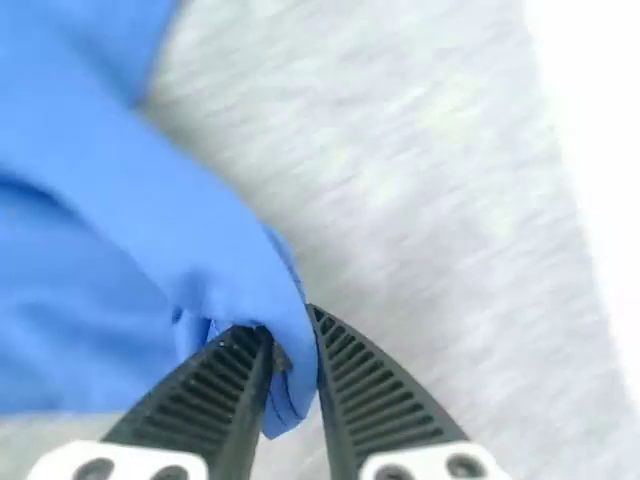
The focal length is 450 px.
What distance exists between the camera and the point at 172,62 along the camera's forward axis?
199 mm

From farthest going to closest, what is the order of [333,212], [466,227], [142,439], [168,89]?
[466,227], [333,212], [168,89], [142,439]

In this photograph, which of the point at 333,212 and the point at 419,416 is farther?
the point at 333,212

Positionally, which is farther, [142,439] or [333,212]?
[333,212]

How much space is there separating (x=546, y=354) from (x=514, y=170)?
0.395 ft

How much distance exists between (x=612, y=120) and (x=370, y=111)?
0.509ft

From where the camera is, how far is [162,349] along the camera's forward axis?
171 mm

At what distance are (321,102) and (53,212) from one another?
5.10 inches

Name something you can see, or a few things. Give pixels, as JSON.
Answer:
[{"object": "blue shirt", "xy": [201, 260]}]

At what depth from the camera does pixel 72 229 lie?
0.160 meters

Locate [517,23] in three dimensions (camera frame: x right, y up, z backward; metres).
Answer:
(0.114, 0.132, -0.276)

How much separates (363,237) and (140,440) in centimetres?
17.1

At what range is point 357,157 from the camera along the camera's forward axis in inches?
9.28

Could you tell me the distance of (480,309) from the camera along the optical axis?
270 millimetres

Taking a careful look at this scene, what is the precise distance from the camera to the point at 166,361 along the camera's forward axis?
17.1 cm

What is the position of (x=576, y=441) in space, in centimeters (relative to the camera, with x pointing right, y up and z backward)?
(16.6, -13.6, -30.5)

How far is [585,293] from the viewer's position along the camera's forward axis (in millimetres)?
306

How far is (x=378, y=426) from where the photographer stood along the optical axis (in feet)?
0.283
